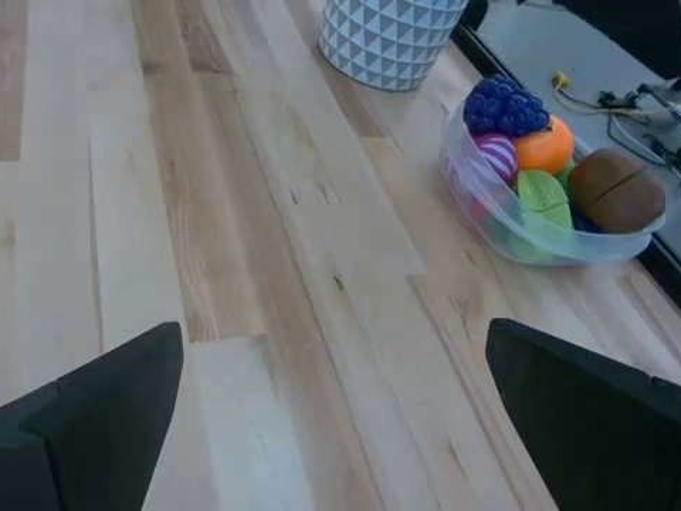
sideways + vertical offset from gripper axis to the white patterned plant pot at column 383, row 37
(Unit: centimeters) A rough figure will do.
The alignment correction needed for the white patterned plant pot at column 383, row 37 in the gripper's own frame is 7 cm to the right and 10 cm up.
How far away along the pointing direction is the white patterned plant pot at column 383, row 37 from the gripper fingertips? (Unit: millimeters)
378 mm along the approach axis.
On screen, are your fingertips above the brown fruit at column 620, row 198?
No.
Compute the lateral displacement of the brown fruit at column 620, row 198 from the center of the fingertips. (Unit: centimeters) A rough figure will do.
Best guess: 23 cm to the right.
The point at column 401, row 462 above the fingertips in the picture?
No.
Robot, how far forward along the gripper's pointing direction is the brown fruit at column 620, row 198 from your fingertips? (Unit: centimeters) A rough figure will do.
23 cm ahead.
